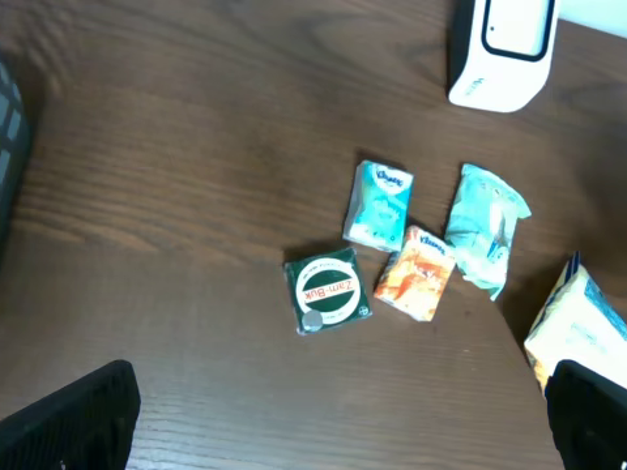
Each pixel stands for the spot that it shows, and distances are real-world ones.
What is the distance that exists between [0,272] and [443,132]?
0.418m

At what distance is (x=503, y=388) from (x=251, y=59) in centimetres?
40.3

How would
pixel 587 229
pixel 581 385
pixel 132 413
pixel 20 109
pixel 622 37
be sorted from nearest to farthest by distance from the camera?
1. pixel 581 385
2. pixel 132 413
3. pixel 20 109
4. pixel 587 229
5. pixel 622 37

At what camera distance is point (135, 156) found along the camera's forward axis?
1.257 feet

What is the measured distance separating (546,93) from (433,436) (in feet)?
1.294

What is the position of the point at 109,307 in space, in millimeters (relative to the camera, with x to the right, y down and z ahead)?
(-166, 59, 356)

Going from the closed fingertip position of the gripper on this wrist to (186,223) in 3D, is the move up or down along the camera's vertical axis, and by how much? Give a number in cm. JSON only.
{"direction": "up", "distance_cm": 4.4}

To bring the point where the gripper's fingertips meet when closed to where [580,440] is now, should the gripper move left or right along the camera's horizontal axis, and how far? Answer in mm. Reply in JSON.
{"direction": "right", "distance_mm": 44}

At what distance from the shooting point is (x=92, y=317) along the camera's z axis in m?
0.352

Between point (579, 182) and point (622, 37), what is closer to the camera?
point (579, 182)

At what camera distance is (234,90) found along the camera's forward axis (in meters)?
0.410

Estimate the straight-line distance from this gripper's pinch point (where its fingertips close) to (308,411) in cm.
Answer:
29.4

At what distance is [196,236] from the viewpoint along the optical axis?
14.88 inches

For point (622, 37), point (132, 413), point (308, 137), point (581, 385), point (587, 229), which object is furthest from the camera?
point (622, 37)

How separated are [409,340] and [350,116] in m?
0.225

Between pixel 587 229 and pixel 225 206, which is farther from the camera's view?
pixel 587 229

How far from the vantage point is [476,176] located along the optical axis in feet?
1.343

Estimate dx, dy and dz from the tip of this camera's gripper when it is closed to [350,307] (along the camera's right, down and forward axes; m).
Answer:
(0.027, 0.028, 0.268)

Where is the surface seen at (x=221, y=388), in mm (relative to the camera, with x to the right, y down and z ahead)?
(-76, 128, 357)

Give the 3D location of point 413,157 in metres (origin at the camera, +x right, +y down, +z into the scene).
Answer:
(0.102, -0.079, 0.427)

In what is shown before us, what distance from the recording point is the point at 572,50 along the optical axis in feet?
1.612

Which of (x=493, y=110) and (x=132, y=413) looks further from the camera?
(x=493, y=110)

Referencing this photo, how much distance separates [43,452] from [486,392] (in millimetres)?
398

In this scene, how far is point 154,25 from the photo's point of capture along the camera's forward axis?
410 millimetres

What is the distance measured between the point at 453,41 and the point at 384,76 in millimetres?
90

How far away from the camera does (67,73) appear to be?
0.388 metres

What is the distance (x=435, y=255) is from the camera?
0.378 meters
